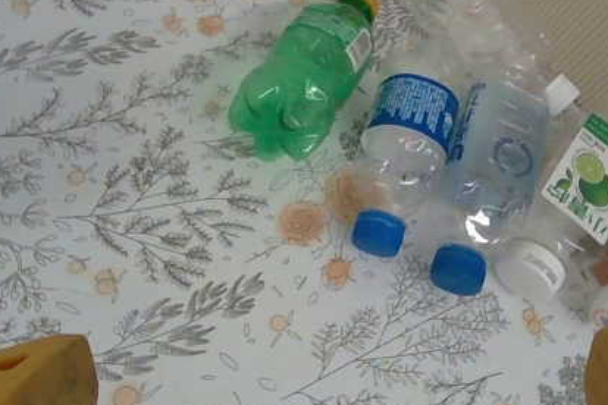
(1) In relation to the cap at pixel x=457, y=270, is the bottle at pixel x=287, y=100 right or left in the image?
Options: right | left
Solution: left
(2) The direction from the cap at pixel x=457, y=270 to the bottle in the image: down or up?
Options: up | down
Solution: up
